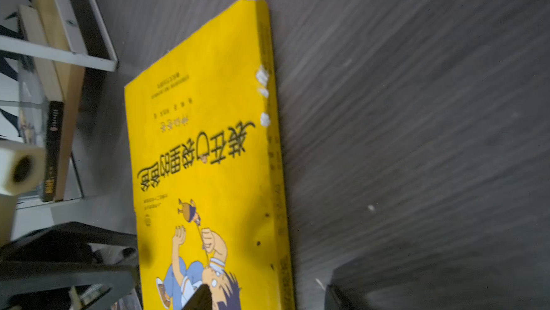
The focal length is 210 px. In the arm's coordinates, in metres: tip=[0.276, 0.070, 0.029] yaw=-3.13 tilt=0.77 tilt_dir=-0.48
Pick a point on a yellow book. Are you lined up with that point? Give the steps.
Yellow book: at (210, 206)
Where the gripper would land if lowered vertically: (275, 288)
Offset right in the image ~ -0.046 m
Offset up in the image ~ 0.030 m
Image right, in the arm's axes = (cos(yaw), sin(yaw)) = (cos(-3.13), sin(-3.13)) = (-1.000, -0.012)
Image up, in the arm's axes = (-sin(yaw), cos(yaw)) = (0.012, -1.000)
Move = offset right * image right + offset up * image up = -0.046 * (-1.000, -0.012) + 0.030 * (0.012, -1.000) = (0.046, -0.029) m
New position = tip + move = (0.276, 0.070) + (0.046, -0.029) = (0.322, 0.041) m
Distance to move = sqrt(0.046**2 + (-0.029)**2) = 0.054 m
Lined up (within 0.02 m)? 0.054 >= 0.02, so no
